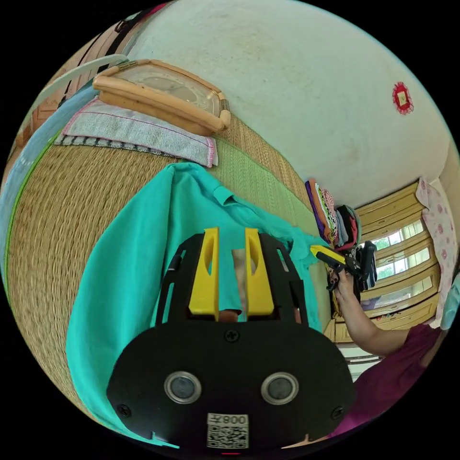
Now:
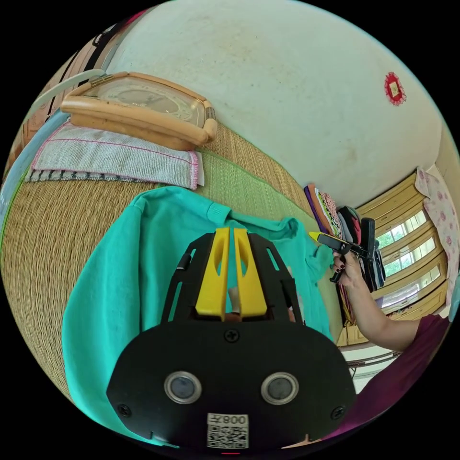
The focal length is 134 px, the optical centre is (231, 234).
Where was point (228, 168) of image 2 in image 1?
[237, 154]
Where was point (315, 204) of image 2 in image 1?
[314, 198]
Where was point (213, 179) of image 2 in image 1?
[224, 162]
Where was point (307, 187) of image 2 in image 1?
[308, 181]
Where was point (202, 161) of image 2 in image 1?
[216, 145]
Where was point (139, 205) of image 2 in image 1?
[171, 171]
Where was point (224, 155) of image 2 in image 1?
[234, 143]
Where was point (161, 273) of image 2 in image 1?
[184, 223]
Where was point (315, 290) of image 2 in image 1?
[306, 272]
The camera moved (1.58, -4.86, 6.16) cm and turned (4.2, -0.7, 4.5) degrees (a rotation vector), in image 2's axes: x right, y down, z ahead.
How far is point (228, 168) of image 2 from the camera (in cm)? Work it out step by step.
Match in image 1: (237, 154)
Lens distortion: too large to triangulate
Estimated depth ≈ 42.3 cm
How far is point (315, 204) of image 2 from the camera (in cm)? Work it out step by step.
Match in image 1: (314, 198)
Lens distortion: too large to triangulate
Estimated depth ≈ 106.0 cm
